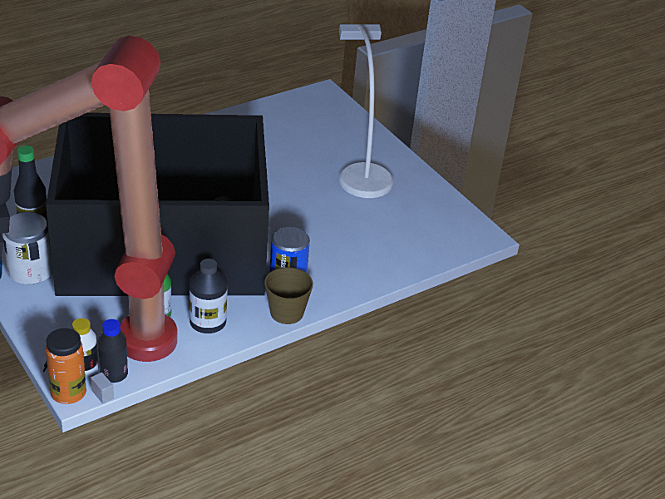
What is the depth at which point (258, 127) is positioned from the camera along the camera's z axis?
93.20 inches

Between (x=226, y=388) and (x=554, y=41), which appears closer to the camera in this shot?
(x=226, y=388)

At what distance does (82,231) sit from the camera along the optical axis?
217.4 centimetres

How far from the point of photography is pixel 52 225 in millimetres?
2160

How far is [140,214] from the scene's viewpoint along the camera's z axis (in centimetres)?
196.3

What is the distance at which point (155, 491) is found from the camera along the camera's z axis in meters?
2.97

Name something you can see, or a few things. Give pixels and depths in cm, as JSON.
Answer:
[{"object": "bottle", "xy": [208, 298], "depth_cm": 216.3}]

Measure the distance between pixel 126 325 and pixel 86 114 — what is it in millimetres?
463

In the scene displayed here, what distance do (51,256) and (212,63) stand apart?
94.64 inches

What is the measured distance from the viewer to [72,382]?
2021mm

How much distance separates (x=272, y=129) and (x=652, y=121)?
220.2 cm

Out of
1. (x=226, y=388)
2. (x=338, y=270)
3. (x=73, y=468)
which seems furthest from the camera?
(x=226, y=388)

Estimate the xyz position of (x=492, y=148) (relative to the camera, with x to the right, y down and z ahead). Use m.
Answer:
(0.494, -0.312, 3.667)

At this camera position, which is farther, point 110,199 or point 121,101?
point 110,199

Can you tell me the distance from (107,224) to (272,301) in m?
0.33

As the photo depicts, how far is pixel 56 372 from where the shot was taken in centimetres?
200.2

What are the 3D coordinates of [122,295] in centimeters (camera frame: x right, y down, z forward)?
(-40.3, 8.9, 228.1)

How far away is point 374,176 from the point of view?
2.61 m
